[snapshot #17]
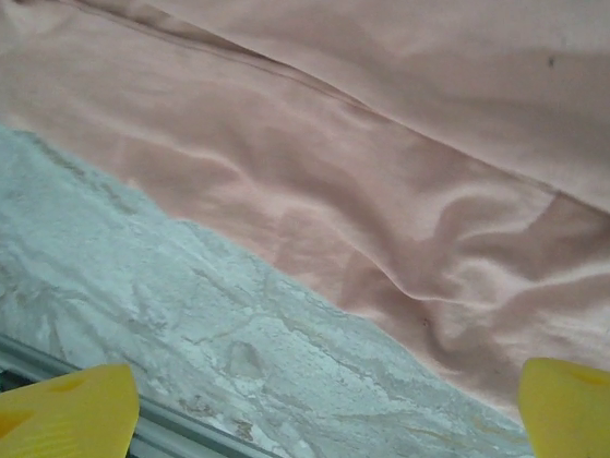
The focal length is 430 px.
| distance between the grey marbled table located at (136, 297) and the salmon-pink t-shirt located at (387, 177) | 9 inches |
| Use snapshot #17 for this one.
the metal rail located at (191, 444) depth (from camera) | 14 inches |
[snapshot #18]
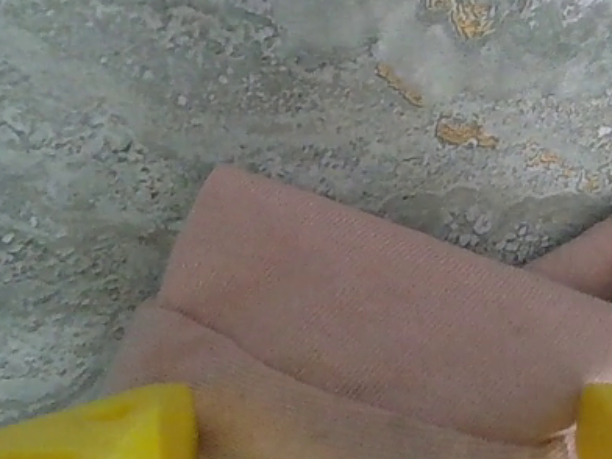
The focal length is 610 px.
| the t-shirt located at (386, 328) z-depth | 4 inches |
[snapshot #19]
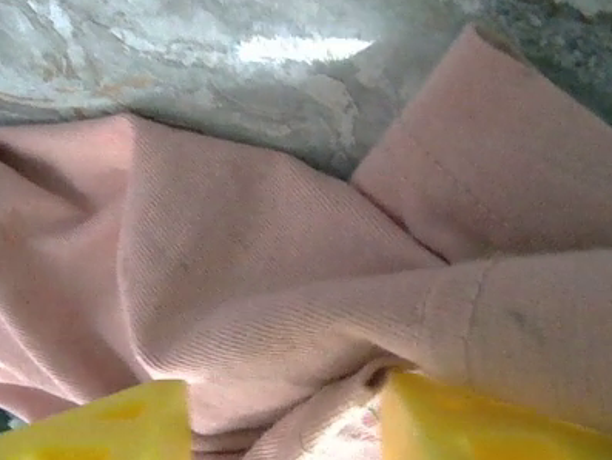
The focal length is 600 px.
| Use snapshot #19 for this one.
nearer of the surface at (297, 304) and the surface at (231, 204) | the surface at (297, 304) |
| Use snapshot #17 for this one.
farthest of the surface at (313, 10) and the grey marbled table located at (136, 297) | the grey marbled table located at (136, 297) |
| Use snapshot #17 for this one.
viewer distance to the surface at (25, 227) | 15 inches |
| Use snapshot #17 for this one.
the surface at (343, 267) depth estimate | 9 inches |
